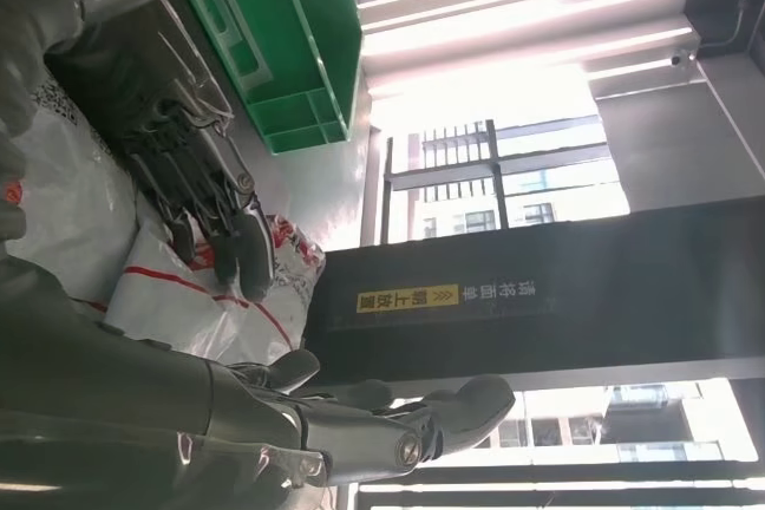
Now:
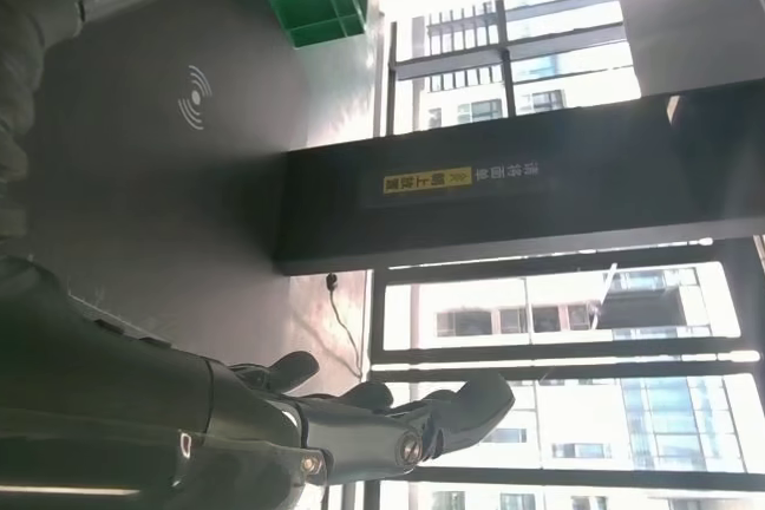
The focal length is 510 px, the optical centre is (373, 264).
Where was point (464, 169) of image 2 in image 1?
[450, 287]
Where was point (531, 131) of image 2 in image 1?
[523, 244]
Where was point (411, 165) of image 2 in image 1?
[389, 281]
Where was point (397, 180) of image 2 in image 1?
[373, 297]
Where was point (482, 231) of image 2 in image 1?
[470, 360]
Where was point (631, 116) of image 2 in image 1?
[635, 231]
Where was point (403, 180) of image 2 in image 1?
[380, 297]
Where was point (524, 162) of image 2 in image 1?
[519, 280]
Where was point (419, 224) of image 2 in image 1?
[397, 349]
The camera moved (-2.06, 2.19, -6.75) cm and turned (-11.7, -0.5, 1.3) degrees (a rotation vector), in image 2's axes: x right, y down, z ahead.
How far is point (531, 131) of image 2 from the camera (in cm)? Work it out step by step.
Same point in image 1: (523, 244)
Lens distortion: small
Without the rotation = (523, 244) rotated by (11.7, 0.5, -1.3) degrees = (531, 134)
Disparity in y = 134 − 131 = 3 px, too small to triangulate
Estimated depth ≈ 50.9 cm
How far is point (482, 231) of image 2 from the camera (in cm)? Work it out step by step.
Same point in image 1: (470, 360)
Lens distortion: small
Without the rotation = (470, 360) rotated by (11.7, 0.5, -1.3) degrees = (474, 253)
Disparity in y = 253 − 231 = 22 px
Pixels from centre = 253 − 264 = -11 px
Depth = (focal length × move down − pixels from centre × move ahead) / disparity = (510 × 2.19 − (-11) × (-6.75)) / 22 = (1116.9 − 74.25) / 22 = 1042.65 / 22 = 47.4 cm
